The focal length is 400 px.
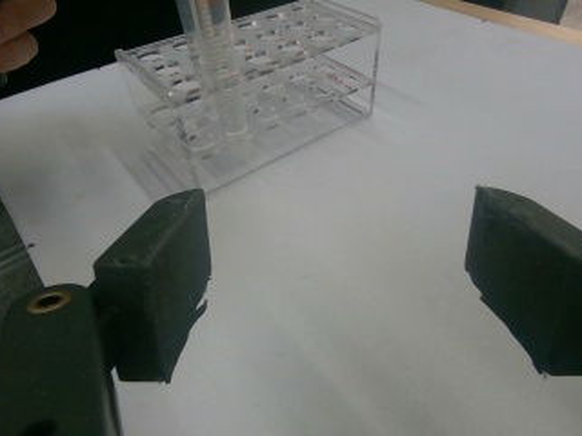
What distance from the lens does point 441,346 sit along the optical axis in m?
0.175

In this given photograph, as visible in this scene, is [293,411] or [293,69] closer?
[293,411]

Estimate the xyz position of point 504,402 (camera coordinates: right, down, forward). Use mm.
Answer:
(87, 75, 156)

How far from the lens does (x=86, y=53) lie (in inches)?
27.31

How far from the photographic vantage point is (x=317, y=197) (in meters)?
0.251

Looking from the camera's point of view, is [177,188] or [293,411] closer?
[293,411]

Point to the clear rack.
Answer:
[290, 73]

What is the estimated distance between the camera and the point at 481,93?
328 mm

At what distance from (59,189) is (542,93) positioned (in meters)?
0.382

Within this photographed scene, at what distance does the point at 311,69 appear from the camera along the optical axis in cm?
30.8

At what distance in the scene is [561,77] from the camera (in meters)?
0.338

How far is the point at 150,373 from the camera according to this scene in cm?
7.6

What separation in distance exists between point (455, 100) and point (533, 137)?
7.0cm

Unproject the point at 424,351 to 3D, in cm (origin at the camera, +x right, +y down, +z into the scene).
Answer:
(6.0, 6.0, 17.4)

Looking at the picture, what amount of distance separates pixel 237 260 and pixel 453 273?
11.6 cm

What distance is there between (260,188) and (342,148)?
0.070 m

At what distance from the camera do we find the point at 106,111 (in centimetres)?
34.5

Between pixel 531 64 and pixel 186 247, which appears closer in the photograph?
pixel 186 247
